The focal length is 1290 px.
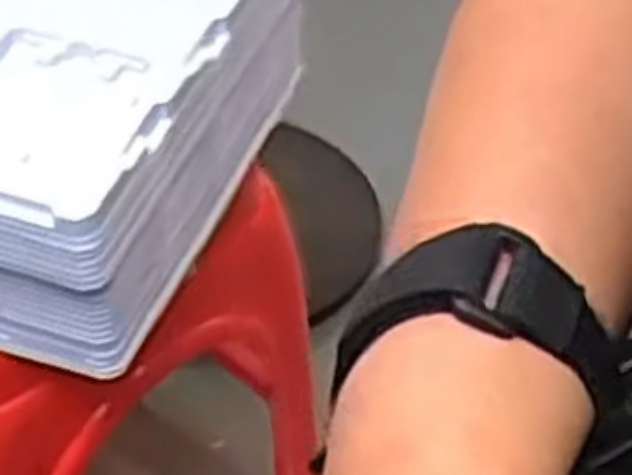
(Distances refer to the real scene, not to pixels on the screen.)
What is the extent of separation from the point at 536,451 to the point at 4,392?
0.50m

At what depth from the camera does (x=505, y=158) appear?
0.987 ft

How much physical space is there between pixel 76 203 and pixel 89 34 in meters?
0.13

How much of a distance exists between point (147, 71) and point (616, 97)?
1.253 feet

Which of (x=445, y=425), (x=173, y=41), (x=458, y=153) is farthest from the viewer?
(x=173, y=41)

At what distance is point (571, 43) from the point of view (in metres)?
0.32

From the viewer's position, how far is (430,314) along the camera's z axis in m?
0.27

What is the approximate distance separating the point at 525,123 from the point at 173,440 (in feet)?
3.00

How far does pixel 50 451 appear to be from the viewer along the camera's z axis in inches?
28.96

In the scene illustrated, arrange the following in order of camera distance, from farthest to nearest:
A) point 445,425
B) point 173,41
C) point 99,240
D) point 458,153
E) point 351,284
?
point 351,284, point 173,41, point 99,240, point 458,153, point 445,425

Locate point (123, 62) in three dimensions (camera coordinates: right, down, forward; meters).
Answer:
(-0.100, -0.091, 0.667)

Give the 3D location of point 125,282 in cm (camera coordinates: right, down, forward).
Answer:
(-9.3, 2.2, 63.4)

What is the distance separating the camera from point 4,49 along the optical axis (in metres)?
0.67

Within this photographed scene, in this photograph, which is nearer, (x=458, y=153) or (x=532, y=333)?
(x=532, y=333)

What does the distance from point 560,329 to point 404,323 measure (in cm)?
3.3

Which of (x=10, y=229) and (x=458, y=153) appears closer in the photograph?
(x=458, y=153)

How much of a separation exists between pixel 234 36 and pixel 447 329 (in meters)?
0.46

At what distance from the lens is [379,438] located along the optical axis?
9.96 inches

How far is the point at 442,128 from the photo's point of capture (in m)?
0.31

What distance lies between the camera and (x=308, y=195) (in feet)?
4.41

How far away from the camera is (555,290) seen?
278 mm

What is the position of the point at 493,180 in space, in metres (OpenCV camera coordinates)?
(0.041, -0.013, 0.295)

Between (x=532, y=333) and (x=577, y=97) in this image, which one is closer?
(x=532, y=333)
